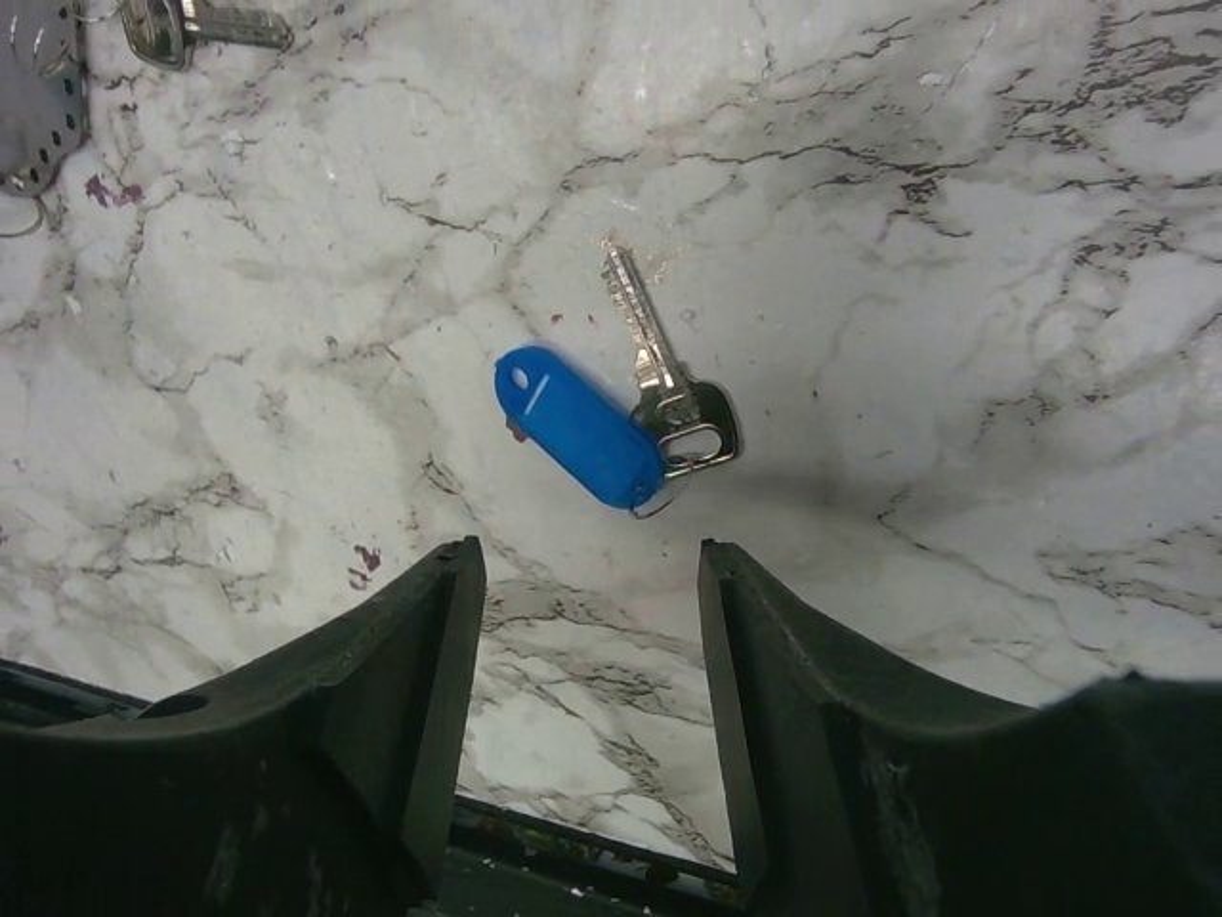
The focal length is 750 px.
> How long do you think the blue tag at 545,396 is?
Approximately 2.0 inches.
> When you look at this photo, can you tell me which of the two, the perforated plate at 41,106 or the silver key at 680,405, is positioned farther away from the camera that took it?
The perforated plate.
